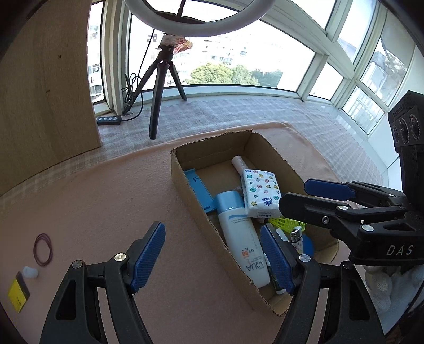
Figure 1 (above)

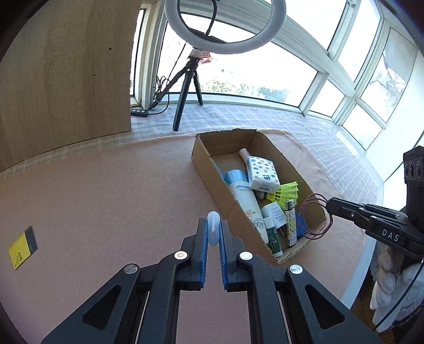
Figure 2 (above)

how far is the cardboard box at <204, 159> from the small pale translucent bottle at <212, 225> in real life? 17.9 centimeters
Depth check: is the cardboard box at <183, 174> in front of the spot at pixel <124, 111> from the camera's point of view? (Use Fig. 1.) yes
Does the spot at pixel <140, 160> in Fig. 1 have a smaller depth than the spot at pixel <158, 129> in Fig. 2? yes
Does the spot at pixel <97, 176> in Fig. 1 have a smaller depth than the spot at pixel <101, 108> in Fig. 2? yes
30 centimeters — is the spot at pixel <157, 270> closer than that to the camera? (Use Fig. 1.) yes
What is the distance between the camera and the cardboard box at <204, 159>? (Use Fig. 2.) 27.9 centimeters
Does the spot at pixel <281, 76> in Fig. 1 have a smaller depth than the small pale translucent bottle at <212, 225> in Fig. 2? no
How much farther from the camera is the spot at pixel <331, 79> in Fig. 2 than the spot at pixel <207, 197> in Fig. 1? 45.3 centimeters
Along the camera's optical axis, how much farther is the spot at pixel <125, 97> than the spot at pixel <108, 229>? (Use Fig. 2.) 8.7 centimeters
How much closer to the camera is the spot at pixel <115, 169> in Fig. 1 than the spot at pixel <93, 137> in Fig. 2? 5.1 centimeters
